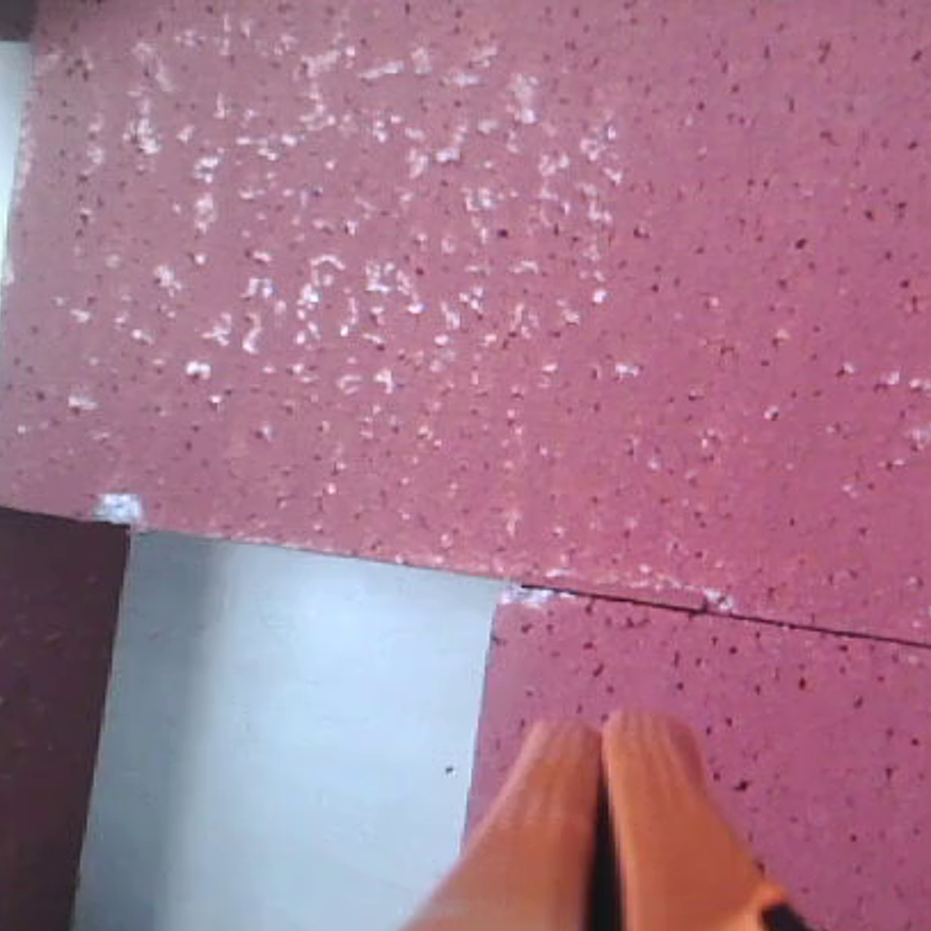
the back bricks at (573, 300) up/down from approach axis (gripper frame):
Up by 3 centimetres.
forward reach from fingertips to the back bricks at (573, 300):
11 centimetres.
